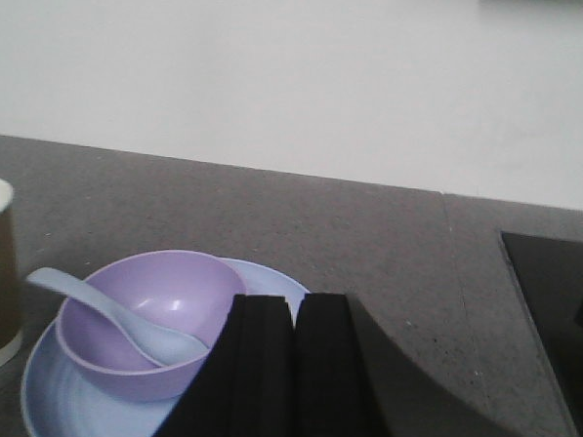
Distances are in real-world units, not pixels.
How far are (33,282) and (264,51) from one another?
0.42 metres

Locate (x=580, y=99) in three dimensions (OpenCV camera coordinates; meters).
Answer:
(0.361, -0.149, 0.603)

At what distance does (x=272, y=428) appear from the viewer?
0.238 ft

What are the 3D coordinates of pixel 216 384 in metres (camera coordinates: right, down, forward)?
(-0.012, 0.027, 0.081)

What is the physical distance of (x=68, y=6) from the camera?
668 millimetres

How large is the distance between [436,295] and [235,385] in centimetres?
43.1

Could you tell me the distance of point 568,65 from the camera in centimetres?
58.7

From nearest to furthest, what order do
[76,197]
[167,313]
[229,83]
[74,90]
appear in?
[167,313], [76,197], [229,83], [74,90]

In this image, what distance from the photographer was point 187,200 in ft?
2.06

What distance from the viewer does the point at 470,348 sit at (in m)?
0.42

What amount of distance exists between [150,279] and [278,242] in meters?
0.17

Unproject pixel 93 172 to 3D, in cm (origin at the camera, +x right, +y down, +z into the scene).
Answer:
(-28.1, -6.6, 69.0)

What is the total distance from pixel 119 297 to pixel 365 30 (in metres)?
0.44

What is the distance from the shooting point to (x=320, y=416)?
0.08 metres

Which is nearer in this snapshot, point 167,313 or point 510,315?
point 167,313

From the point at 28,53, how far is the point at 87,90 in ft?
0.32

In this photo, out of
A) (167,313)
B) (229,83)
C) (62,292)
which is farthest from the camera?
(229,83)

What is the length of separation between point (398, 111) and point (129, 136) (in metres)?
0.41

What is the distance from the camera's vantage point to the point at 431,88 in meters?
0.63

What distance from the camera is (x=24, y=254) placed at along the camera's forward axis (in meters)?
0.51

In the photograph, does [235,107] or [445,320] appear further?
[235,107]

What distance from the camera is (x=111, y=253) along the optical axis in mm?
520

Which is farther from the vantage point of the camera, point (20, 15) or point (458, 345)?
point (20, 15)
